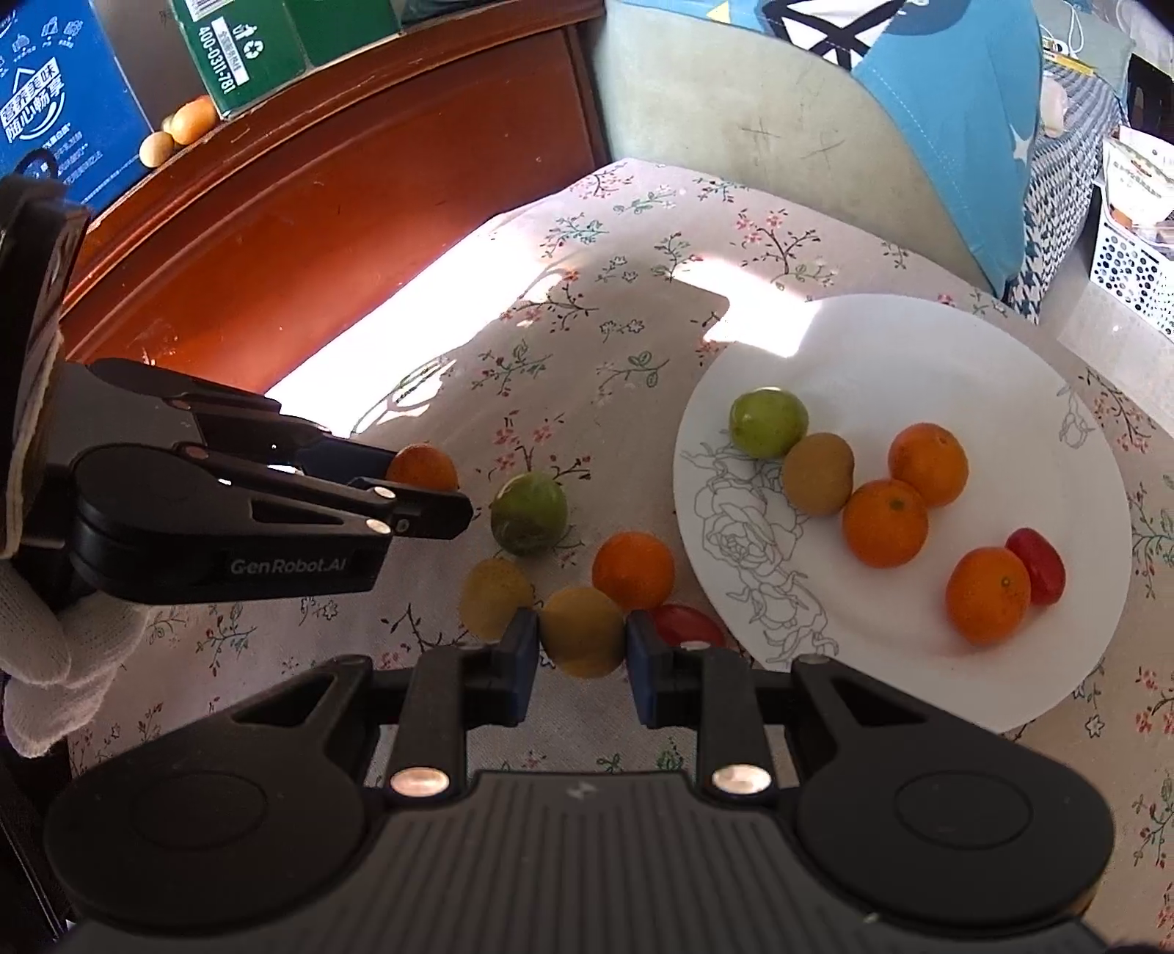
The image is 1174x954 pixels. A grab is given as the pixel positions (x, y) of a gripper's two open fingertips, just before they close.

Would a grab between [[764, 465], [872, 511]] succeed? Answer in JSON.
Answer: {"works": false, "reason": "too_narrow"}

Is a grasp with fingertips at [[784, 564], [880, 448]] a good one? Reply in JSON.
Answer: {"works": true}

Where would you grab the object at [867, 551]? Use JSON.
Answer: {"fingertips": [[780, 534], [861, 454]]}

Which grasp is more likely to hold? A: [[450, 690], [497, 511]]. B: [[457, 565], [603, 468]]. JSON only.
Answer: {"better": "B", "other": "slips"}

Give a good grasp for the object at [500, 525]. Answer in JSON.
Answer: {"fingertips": [[511, 586], [565, 467]]}

